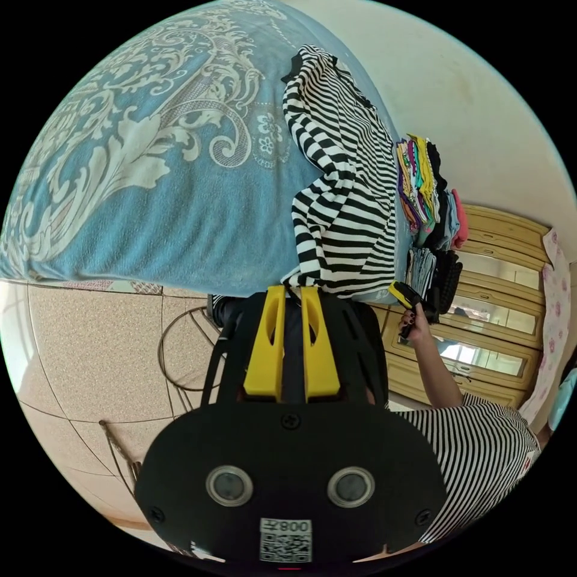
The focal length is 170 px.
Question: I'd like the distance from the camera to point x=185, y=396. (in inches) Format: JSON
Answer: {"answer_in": 27.7}

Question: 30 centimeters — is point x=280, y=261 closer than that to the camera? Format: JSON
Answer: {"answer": true}

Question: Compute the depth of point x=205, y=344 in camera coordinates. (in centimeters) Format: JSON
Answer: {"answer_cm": 76.2}

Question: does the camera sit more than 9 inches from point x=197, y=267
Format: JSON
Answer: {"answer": false}

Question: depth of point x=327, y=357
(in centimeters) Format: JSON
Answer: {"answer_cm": 7.4}

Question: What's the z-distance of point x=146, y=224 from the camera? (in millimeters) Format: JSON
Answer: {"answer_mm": 88}

